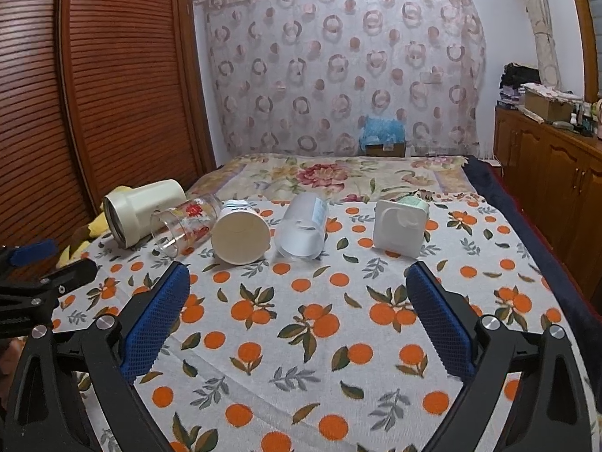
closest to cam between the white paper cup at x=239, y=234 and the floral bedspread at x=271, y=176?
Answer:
The white paper cup
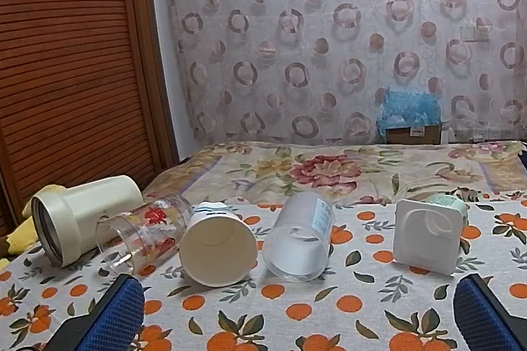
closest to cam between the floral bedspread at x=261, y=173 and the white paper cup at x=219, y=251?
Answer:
The white paper cup
